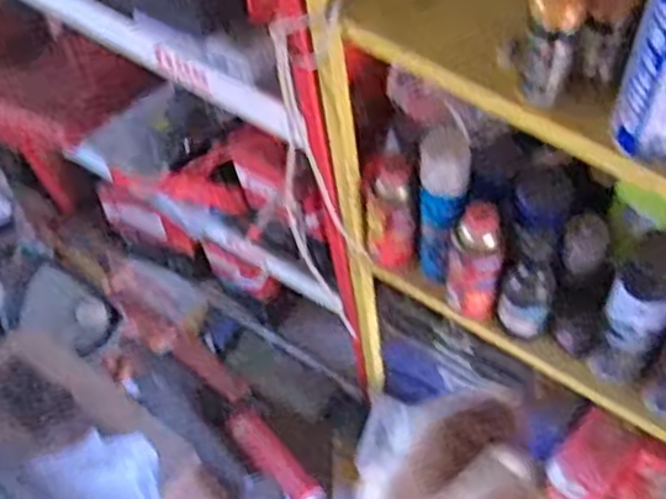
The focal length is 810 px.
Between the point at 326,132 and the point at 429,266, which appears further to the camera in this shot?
the point at 429,266

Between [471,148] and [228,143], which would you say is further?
[228,143]

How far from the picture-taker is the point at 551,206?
0.883m

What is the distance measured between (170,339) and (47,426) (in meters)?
0.308

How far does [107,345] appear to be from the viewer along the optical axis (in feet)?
5.147

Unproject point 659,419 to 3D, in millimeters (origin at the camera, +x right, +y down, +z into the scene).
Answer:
(381, 197, 896)

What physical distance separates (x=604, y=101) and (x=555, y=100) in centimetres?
3.9

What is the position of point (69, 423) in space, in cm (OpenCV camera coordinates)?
(-41.1, 27.8, 131.3)

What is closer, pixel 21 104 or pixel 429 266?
pixel 429 266

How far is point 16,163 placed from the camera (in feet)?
5.917

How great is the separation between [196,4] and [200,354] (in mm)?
799

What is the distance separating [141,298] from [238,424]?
11.90 inches

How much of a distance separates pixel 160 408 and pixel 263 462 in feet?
0.719

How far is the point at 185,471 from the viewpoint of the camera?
4.619 ft

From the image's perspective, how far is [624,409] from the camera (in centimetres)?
93.2

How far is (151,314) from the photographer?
5.125ft

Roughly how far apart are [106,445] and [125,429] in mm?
81

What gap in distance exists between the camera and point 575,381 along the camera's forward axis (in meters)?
0.959

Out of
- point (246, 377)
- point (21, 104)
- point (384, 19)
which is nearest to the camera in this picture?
point (384, 19)

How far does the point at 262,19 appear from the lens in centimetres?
91.1

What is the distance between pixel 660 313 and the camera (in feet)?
2.598

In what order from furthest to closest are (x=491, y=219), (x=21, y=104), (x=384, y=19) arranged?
(x=21, y=104), (x=491, y=219), (x=384, y=19)

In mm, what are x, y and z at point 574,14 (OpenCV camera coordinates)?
(175, -168, 596)
